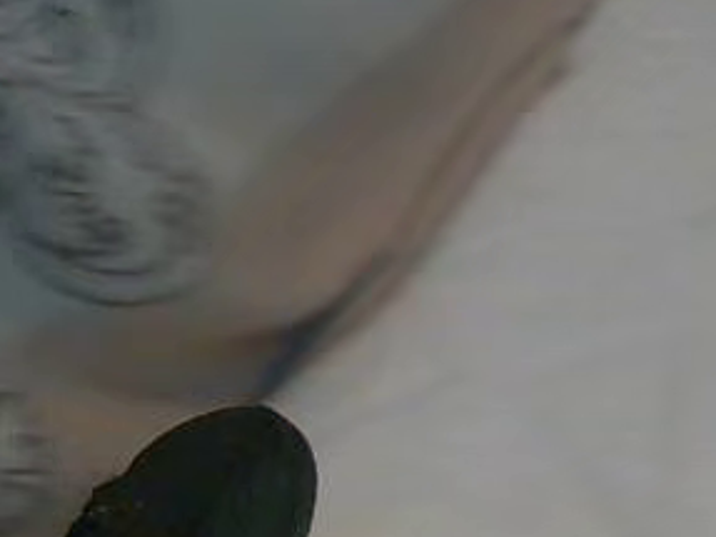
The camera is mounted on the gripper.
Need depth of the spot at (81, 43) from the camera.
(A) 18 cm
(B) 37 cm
(B) 37 cm

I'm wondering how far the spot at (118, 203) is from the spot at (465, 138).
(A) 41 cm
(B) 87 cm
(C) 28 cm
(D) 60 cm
(C) 28 cm

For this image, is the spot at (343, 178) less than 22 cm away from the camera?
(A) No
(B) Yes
(A) No

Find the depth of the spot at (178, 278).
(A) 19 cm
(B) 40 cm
(B) 40 cm

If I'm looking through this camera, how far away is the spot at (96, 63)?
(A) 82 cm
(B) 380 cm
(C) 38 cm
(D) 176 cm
(C) 38 cm

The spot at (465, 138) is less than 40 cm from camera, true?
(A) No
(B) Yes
(A) No

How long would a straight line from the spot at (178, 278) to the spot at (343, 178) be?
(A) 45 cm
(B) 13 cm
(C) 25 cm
(B) 13 cm

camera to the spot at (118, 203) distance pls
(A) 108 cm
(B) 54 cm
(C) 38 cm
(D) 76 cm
(C) 38 cm

